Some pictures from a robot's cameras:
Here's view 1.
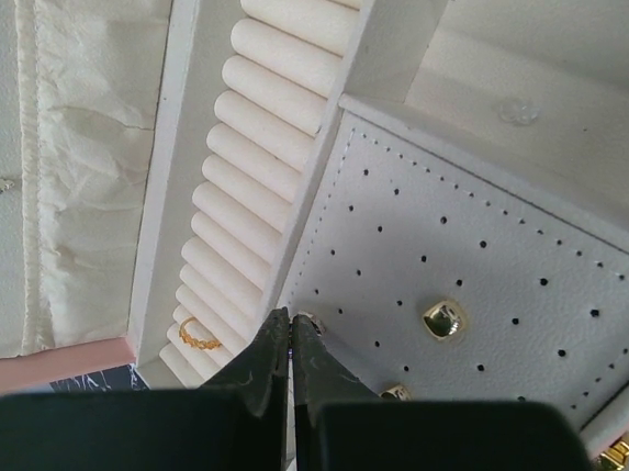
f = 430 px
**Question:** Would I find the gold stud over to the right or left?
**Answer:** right

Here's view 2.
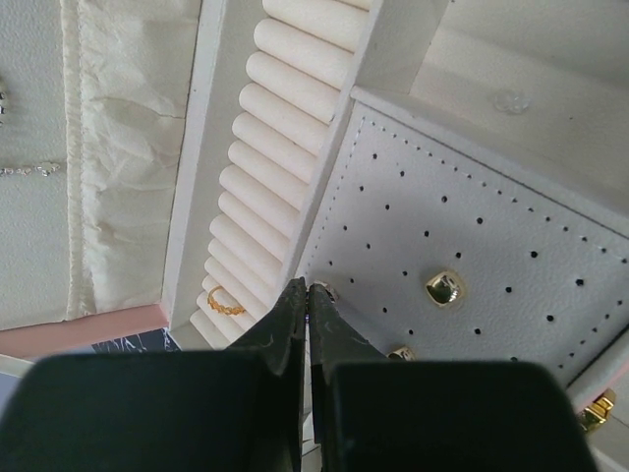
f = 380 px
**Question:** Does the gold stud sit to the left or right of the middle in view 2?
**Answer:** right

